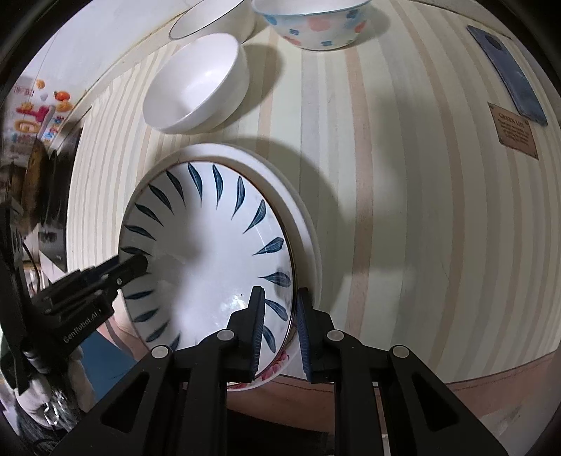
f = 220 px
Prompt: Locate a white floral bowl and estimate the distance from the camera (cm). (Use "absent" if it's out of view.)
Response: x=195, y=85, 18.9 centimeters

Prompt: At which pixel can you see a larger white plate, and how far away, in cm? (Use "absent" if it's out of view.)
Response: x=304, y=231, 12.1 centimeters

